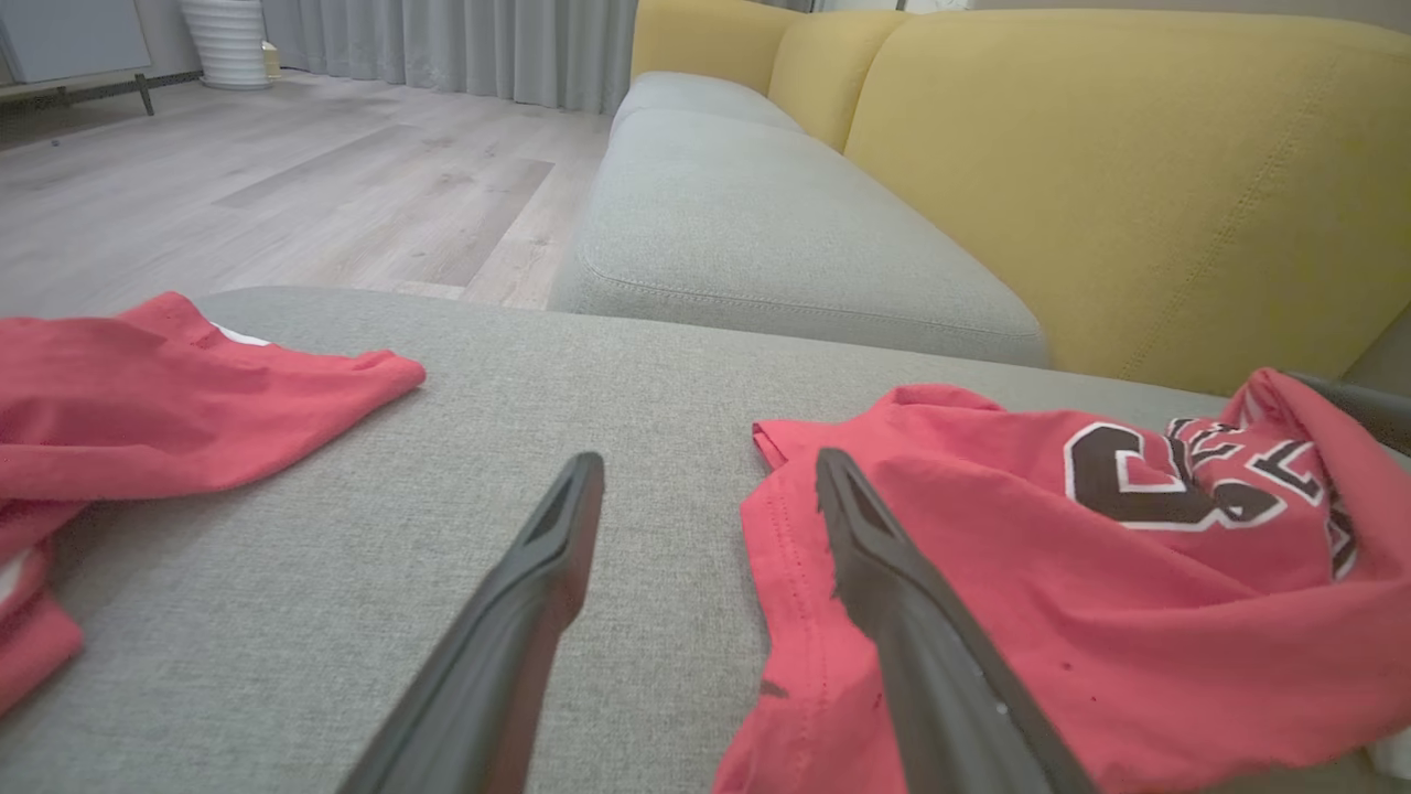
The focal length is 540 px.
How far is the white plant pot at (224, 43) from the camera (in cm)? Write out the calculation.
Actual span ≈ 28.1 cm
Edges: (196, 47), (261, 40)
Span in pixels = √((261 - 196)² + (47 - 40)²) = 65 px
Depth = focal length · actual span / span in pixels = 540 · 28.1 / 65 = 233.4 cm
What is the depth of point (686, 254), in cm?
55.1
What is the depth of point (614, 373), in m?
0.302
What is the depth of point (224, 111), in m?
2.051
